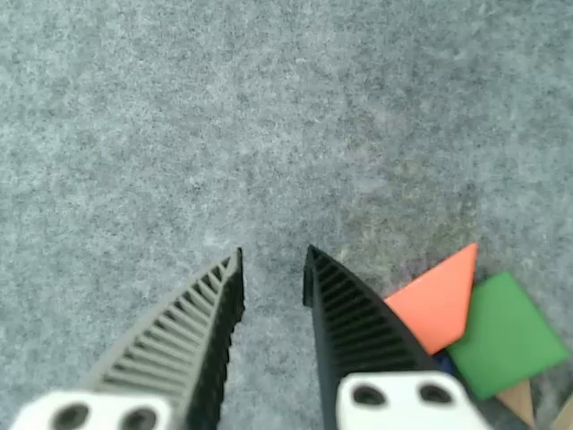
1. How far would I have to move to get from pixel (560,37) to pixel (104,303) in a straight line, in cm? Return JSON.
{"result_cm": 22.5}
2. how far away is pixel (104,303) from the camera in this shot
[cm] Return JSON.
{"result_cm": 16.4}
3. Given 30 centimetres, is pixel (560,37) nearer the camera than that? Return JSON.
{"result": true}
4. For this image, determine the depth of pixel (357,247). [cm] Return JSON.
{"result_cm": 16.6}
